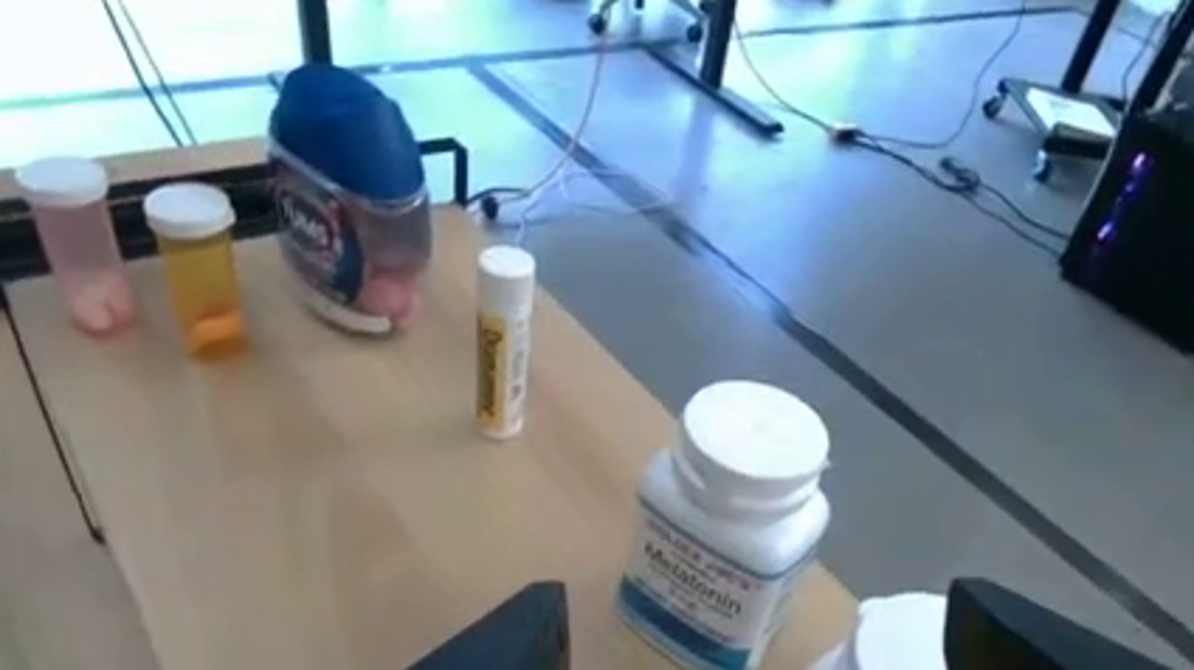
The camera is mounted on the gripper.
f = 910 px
After rotating the image 360 degrees, is the blue-lidded jar on the right or left of the pink vial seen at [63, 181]?
right
If someone who confuses left with right were asked to point at the object on the right here, which would they point at, the pink vial or the blue-lidded jar?
the pink vial
